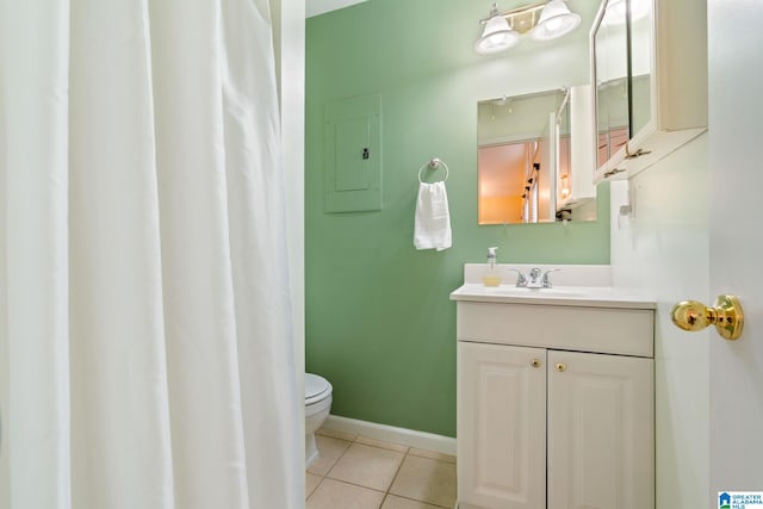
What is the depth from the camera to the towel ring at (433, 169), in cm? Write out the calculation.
Opposite edges: (418, 172), (449, 172)
Actual size across the view ≈ 16.3 cm
Size in pixels = 449 − 418 = 31 px
Focal length ≈ 330 px
Depth = focal length × actual size / size in pixels = 330 × 16.3 / 31 = 173.5 cm
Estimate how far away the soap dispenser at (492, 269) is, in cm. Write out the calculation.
Opposite edges: (491, 246), (491, 287)
Actual size across the view ≈ 19.2 cm
Size in pixels = 287 − 246 = 41 px
Depth = focal length × actual size / size in pixels = 330 × 19.2 / 41 = 154.5 cm
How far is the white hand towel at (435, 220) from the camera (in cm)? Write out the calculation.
Opposite edges: (436, 181), (436, 251)
Actual size across the view ≈ 35.0 cm
Size in pixels = 251 − 181 = 70 px
Depth = focal length × actual size / size in pixels = 330 × 35.0 / 70 = 165.0 cm
